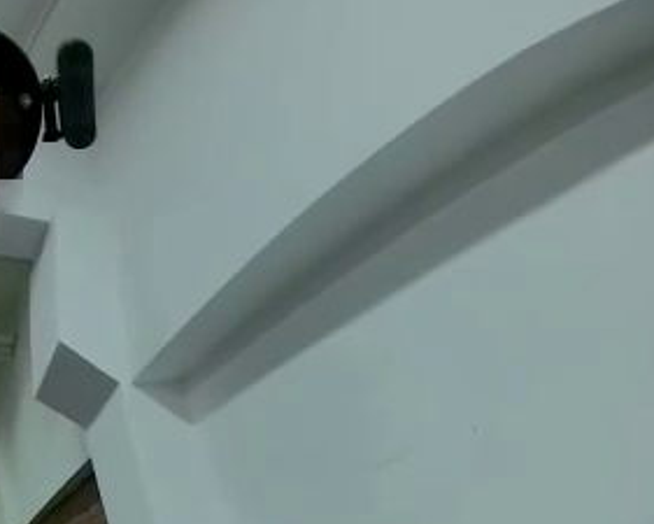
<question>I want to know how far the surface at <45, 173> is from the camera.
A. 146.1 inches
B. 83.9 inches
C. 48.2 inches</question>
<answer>C. 48.2 inches</answer>
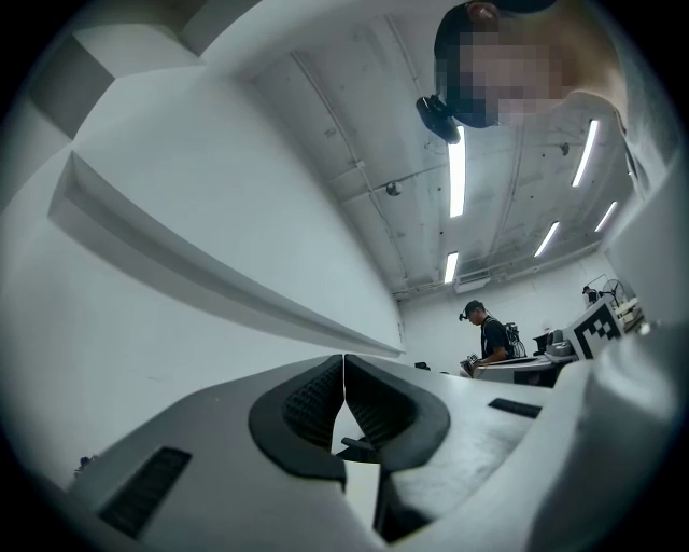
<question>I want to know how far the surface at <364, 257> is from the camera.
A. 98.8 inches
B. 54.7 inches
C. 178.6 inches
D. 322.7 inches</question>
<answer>A. 98.8 inches</answer>
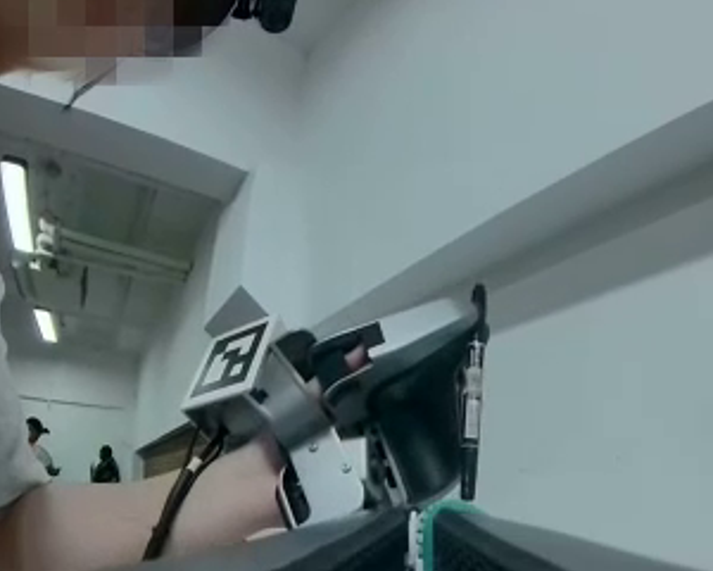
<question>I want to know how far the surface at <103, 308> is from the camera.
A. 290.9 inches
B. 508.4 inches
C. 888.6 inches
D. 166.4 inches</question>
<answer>D. 166.4 inches</answer>
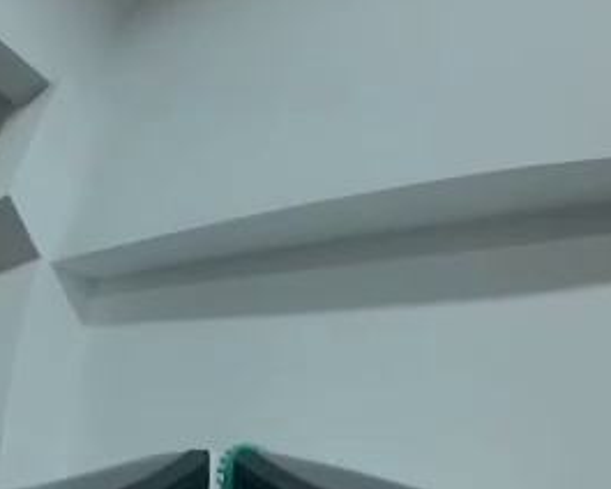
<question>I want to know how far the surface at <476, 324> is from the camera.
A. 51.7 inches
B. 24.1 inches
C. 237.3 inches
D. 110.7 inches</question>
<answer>B. 24.1 inches</answer>
